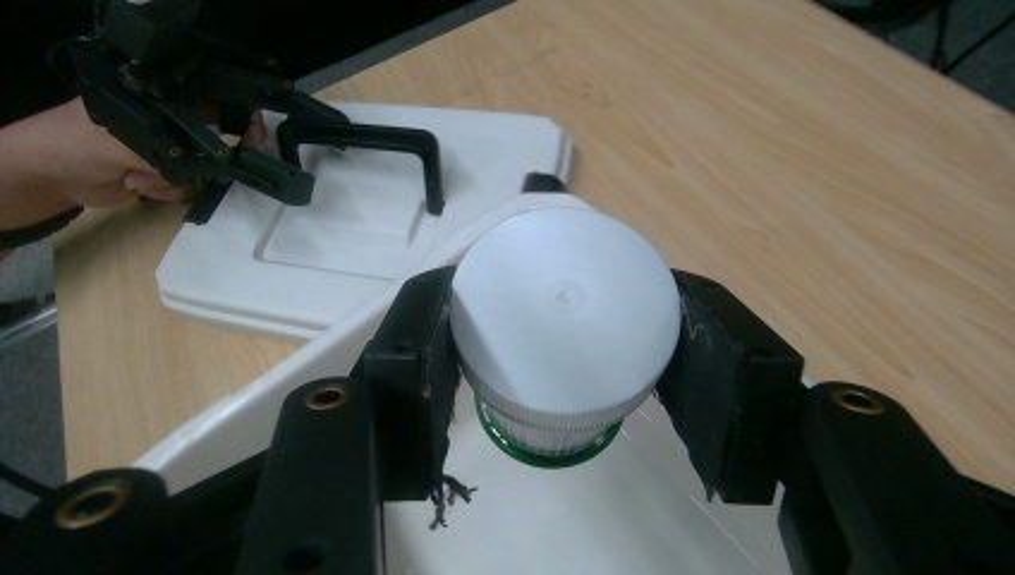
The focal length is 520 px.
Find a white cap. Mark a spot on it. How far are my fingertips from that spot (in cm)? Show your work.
Where the fingertips would meet: pixel (547, 327), depth ~ 11.2 cm
White cap: pixel (566, 295), depth ~ 9.0 cm
Forward = object depth - fingertip depth = 9.0 - 11.2 = -2.2 cm
Right of the fingertips ~ 0.1 cm
Down from the fingertips ~ -0.7 cm
Straight-line distance = sqrt(forward**2 + right**2 + down**2) = sqrt((-2.2)**2 + 0.1**2 + (-0.7)**2) = 2.3 cm
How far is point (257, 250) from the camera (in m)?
0.315
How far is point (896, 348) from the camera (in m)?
0.264
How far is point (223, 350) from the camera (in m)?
0.308
